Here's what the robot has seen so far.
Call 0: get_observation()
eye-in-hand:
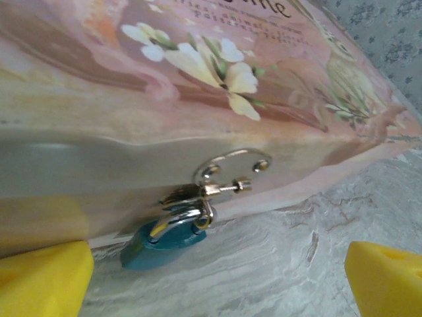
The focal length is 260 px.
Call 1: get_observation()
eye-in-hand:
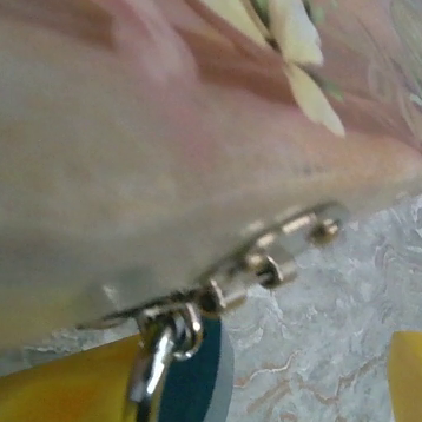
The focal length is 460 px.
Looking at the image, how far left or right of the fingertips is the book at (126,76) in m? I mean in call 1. left 0.017
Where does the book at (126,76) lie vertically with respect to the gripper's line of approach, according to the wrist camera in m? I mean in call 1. up 0.060
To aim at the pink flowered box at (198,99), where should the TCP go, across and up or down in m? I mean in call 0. left 0.004, then up 0.058
